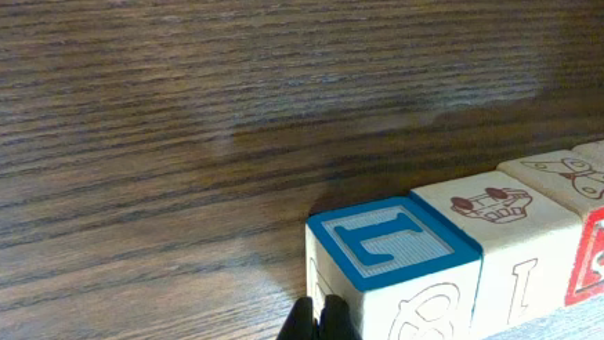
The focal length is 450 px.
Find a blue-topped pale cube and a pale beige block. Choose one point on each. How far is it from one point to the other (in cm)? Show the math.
Blue-topped pale cube: pixel (391, 261), depth ≈ 9.5 cm
Pale beige block: pixel (523, 228), depth ≈ 10.3 cm
Offset across the image ≈ 3.2 cm
Depth offset = 10.3 − 9.5 = 0.8 cm
Total distance = √(offset across the image² + depth offset²) = √(3.2² + 0.8²) = 3.3 cm
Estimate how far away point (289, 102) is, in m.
0.099
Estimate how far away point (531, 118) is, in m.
0.131
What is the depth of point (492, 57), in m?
0.117
